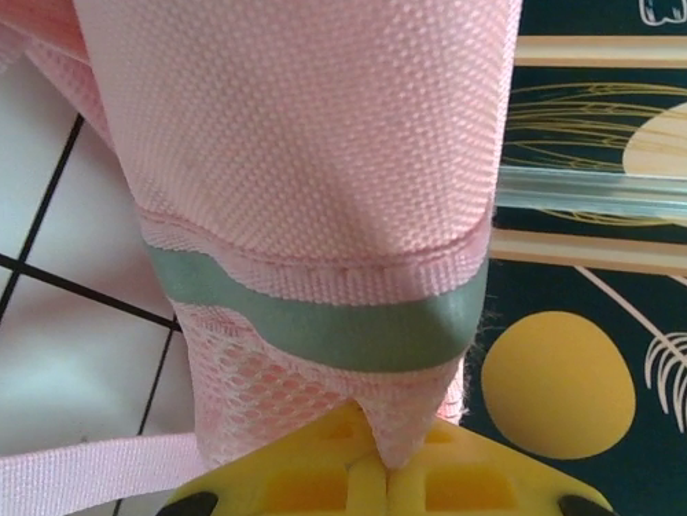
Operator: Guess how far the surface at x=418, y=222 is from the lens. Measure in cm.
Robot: Maybe 6.3 cm.
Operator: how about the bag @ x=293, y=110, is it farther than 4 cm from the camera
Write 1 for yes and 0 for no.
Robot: 1
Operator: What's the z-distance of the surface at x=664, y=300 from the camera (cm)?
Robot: About 65.6 cm.
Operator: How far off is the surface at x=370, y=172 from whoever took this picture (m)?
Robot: Around 0.061 m.
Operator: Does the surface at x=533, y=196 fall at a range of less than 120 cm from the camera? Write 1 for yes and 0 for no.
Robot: 1
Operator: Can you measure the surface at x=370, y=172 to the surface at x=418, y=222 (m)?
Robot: Best guess: 0.008 m.
